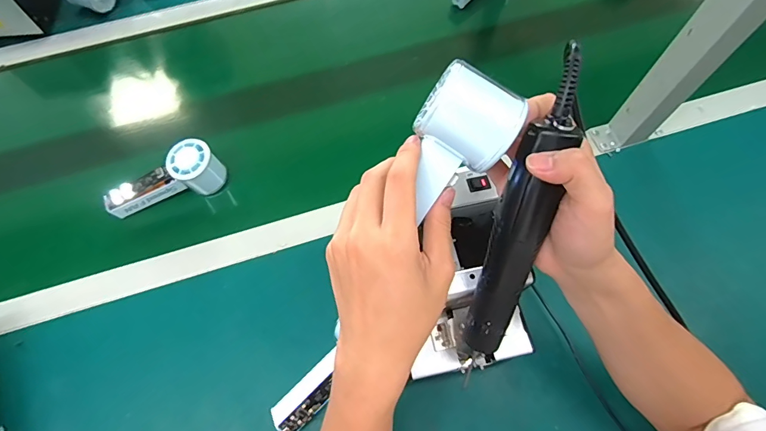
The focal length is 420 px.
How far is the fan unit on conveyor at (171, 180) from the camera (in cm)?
55.1
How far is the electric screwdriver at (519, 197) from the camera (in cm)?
31.4
